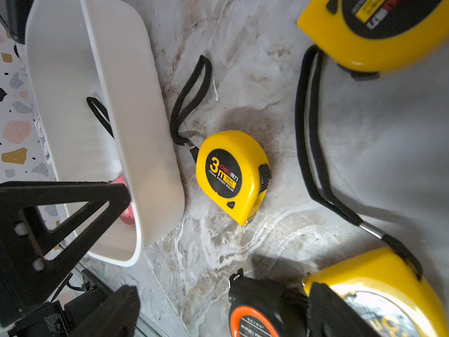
Measured from the fingertips, the tape measure at <376, 22> is 0.122 meters away.
